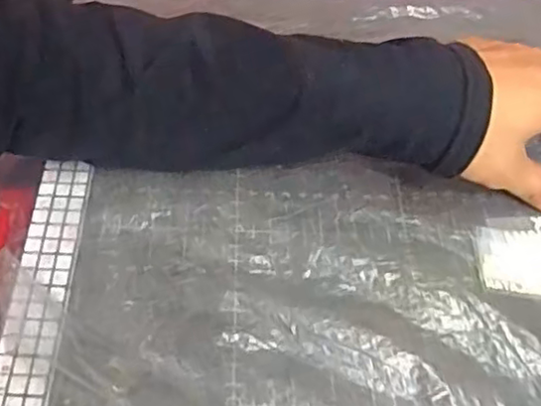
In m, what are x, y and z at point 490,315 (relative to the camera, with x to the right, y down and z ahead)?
(0.116, 0.058, 0.361)

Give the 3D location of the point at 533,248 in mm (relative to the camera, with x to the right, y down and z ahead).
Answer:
(150, 25, 388)

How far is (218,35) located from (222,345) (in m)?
0.168

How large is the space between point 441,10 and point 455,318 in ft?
0.851

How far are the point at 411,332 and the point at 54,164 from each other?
0.769 ft

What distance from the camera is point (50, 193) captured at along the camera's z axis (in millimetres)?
384

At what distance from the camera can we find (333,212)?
0.391 metres

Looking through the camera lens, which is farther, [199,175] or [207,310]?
[199,175]

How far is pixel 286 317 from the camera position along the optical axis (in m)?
0.350

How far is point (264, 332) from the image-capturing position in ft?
1.131

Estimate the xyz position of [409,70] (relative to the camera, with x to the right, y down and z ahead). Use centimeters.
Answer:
(7.0, -6.8, 32.5)

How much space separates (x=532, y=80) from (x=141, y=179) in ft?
0.760

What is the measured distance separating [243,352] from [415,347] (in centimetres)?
9.0

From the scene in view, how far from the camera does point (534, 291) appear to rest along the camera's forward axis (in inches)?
14.62

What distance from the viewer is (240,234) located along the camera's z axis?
14.89 inches

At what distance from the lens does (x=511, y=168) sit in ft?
1.180

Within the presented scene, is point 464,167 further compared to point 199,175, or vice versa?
point 199,175

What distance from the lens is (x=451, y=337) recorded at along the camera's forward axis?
13.87 inches

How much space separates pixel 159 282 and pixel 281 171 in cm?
10.7

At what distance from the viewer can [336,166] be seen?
1.351 feet

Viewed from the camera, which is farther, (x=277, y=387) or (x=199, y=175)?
(x=199, y=175)
